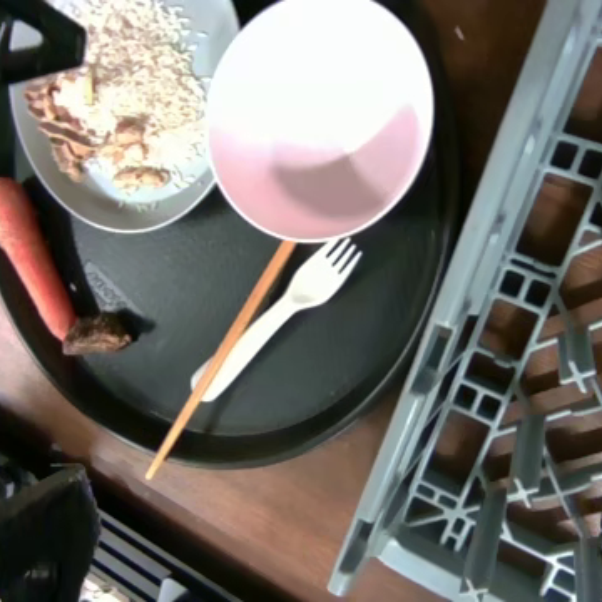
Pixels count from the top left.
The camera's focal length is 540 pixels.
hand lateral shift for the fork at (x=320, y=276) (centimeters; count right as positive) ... -2
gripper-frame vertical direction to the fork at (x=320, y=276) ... down
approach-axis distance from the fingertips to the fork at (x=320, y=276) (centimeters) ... 23
